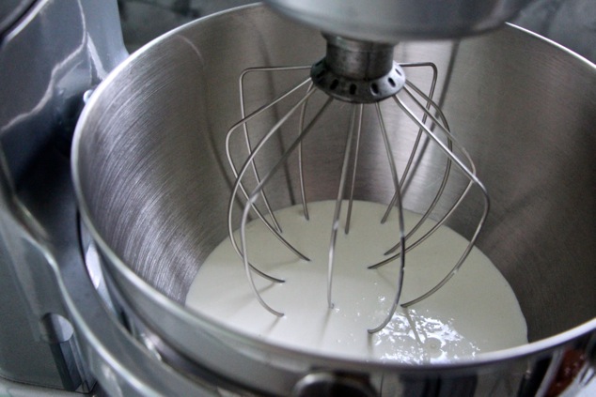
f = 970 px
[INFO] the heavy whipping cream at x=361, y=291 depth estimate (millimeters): 410
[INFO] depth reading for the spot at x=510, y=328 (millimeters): 403
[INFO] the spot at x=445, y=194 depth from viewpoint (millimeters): 447
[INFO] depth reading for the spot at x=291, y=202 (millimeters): 456
